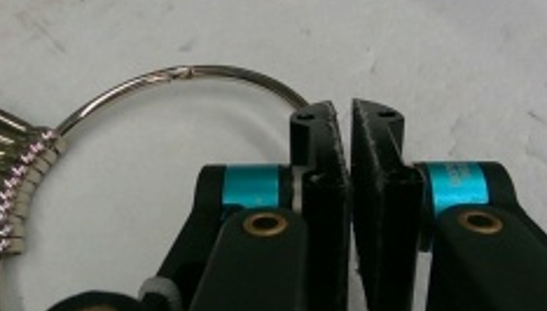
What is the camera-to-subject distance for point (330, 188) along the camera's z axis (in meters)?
0.082

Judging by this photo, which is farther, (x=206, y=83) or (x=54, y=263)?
(x=206, y=83)

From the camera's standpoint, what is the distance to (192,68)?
14.9cm

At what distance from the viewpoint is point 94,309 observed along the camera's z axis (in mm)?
62

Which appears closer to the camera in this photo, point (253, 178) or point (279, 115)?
point (253, 178)

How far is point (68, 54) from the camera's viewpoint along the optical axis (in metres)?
0.163

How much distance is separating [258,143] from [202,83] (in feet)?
0.091

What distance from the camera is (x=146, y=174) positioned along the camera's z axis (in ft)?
0.443

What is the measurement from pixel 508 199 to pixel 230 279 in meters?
0.048

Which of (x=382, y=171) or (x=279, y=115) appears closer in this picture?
(x=382, y=171)

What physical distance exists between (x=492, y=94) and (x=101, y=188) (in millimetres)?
105

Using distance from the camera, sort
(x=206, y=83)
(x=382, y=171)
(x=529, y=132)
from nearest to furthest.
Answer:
1. (x=382, y=171)
2. (x=529, y=132)
3. (x=206, y=83)

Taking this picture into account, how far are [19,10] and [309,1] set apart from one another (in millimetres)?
99

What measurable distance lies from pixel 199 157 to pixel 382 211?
66 millimetres

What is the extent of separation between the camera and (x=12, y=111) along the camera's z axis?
154 millimetres

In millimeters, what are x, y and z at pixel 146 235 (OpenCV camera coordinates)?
(-31, 20, 126)

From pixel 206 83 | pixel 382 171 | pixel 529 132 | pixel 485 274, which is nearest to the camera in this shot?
pixel 485 274

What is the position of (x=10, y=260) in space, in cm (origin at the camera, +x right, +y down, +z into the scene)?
(-6.6, 2.6, 12.9)

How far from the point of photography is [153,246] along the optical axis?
124 millimetres

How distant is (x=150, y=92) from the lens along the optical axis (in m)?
0.149

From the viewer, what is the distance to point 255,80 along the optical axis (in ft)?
0.473

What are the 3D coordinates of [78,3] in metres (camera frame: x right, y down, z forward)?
(-0.065, -0.051, 0.174)
